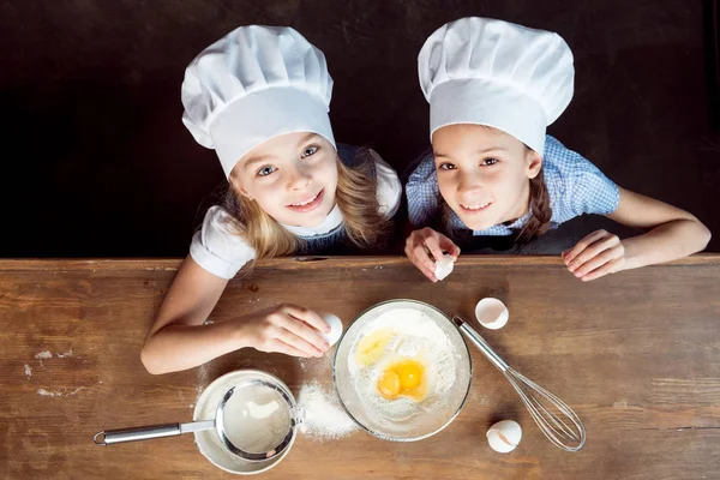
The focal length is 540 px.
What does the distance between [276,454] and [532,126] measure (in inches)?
30.4

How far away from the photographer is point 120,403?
3.51ft

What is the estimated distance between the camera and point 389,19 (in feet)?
6.26

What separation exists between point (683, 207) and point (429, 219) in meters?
0.97

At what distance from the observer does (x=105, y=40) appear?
192cm

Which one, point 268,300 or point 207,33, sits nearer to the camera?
point 268,300

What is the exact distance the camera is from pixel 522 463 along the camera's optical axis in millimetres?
1017

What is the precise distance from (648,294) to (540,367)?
0.26 metres

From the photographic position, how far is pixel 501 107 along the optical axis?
996 millimetres

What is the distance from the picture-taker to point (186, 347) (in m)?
1.03

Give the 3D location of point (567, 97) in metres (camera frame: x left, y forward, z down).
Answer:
(-0.42, 1.10, -0.29)

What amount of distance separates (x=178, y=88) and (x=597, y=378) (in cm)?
158

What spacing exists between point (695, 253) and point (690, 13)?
1.24 meters

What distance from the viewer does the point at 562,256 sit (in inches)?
42.4

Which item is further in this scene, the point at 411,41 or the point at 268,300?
the point at 411,41

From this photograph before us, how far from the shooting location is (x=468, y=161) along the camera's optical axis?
1.03 meters

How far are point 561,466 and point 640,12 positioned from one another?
5.28ft

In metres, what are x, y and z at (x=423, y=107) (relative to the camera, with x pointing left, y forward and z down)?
(-0.21, 1.85, -0.45)

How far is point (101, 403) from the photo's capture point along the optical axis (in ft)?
3.51

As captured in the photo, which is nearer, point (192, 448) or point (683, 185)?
point (192, 448)

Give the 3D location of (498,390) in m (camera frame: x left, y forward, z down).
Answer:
(-0.26, 1.04, 0.29)
